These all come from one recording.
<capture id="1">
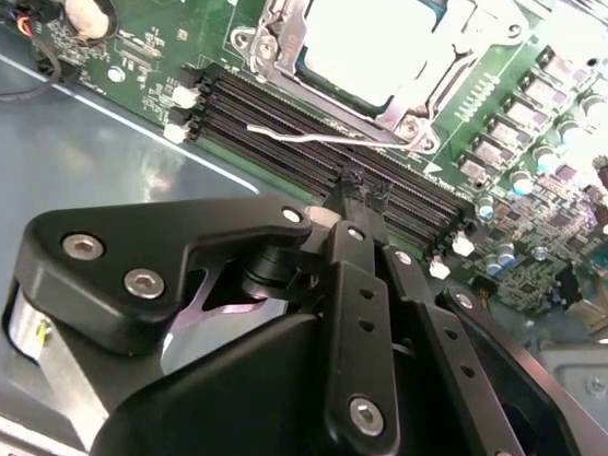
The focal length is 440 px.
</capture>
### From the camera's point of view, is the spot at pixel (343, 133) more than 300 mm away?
No

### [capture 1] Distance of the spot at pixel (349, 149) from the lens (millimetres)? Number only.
204

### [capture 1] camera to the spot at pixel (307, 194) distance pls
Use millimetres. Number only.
228

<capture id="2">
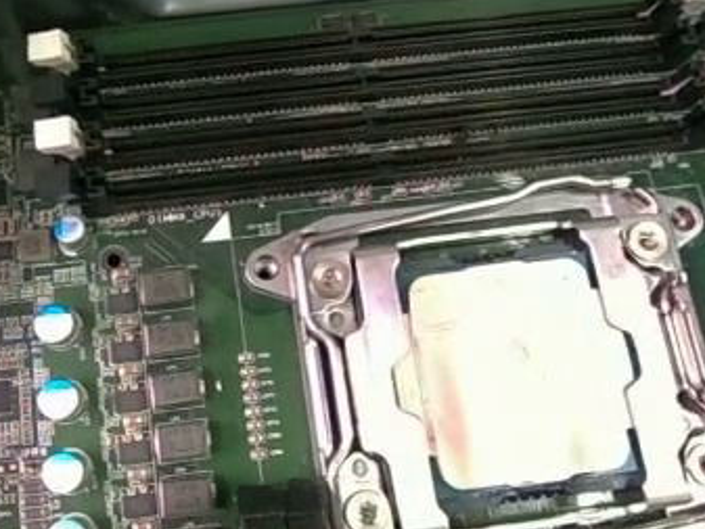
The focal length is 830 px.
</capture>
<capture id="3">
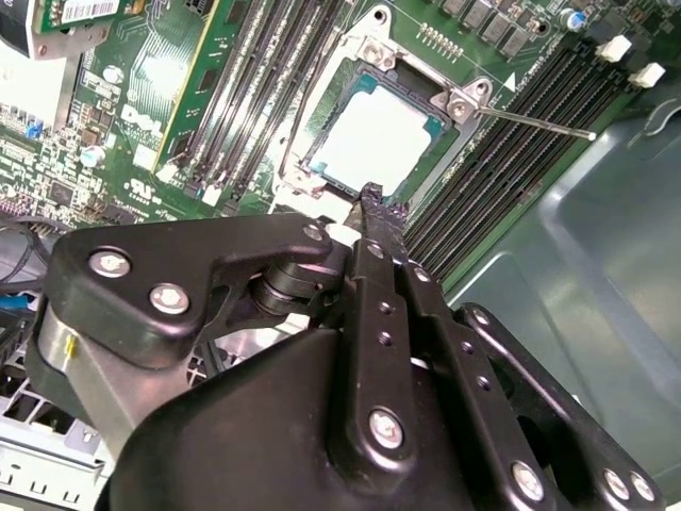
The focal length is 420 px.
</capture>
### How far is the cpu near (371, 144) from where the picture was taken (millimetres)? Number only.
200

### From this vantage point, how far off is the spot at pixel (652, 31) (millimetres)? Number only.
177

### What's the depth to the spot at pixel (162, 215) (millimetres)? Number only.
236

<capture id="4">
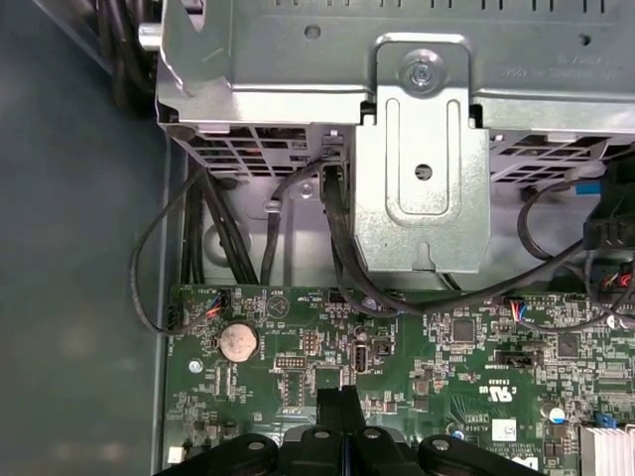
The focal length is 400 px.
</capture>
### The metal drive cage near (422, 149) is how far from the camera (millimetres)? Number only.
140

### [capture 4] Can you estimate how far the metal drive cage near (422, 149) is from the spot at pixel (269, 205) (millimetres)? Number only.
114

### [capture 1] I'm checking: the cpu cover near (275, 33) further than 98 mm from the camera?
Yes

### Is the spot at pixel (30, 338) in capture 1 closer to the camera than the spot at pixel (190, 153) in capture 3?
Yes

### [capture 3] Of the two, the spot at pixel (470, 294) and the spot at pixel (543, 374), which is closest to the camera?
spot at pixel (543, 374)

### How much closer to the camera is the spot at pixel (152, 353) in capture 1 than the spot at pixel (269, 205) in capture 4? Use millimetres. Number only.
160

